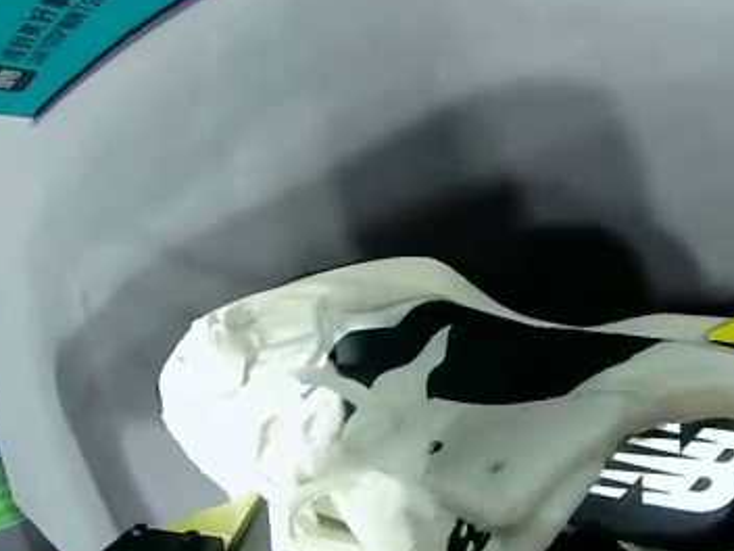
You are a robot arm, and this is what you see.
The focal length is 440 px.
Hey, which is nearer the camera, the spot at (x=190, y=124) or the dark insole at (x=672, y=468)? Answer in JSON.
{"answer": "dark insole at (x=672, y=468)"}
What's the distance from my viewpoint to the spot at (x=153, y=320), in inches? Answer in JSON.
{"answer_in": 10.7}
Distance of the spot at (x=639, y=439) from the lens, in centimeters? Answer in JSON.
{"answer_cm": 10.8}
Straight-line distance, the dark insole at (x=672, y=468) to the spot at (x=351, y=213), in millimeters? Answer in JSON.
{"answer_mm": 164}
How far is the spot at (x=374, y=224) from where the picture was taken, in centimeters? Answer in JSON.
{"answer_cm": 19.4}
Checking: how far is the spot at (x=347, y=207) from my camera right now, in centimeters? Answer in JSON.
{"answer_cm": 20.0}
